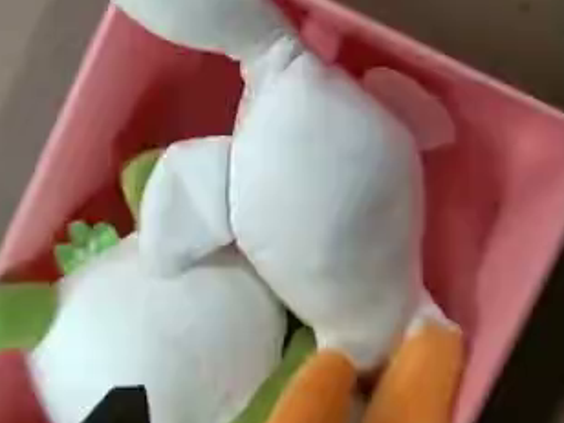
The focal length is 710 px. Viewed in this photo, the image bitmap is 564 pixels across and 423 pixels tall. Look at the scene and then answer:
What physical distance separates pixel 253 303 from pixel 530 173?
0.573 feet

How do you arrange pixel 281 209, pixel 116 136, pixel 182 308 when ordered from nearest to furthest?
1. pixel 281 209
2. pixel 182 308
3. pixel 116 136

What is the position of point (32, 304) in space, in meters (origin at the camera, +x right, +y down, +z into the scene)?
(-0.117, 0.044, 0.369)

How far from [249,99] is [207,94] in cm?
7.3

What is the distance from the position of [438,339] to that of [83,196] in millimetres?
202

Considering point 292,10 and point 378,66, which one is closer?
point 292,10

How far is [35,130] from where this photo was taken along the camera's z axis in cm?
45.6

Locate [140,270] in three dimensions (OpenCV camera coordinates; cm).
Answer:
(-6.9, 2.8, 37.5)

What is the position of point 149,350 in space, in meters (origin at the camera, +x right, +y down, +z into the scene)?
(-0.061, 0.065, 0.358)

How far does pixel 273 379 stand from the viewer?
382 millimetres

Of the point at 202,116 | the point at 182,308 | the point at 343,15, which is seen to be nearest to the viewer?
the point at 343,15

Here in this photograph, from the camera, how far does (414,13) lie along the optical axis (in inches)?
16.24

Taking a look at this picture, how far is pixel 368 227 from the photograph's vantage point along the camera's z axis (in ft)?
1.15

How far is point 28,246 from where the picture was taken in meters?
0.38

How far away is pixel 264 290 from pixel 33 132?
7.06 inches

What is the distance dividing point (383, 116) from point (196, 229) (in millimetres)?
110

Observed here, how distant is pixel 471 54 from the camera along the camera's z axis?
1.352 feet

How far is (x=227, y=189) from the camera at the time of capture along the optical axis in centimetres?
36.0

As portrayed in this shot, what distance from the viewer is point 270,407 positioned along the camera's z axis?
0.37 m

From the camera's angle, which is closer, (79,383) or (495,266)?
(79,383)

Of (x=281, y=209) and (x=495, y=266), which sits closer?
(x=281, y=209)

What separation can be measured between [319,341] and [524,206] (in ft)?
0.45

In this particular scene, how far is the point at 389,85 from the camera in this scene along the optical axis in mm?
405
